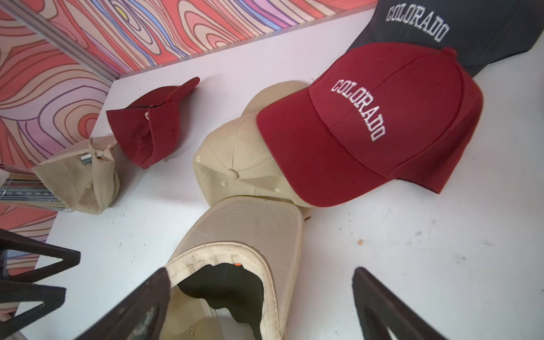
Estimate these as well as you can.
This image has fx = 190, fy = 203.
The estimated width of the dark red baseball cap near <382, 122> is 22.9 centimeters.
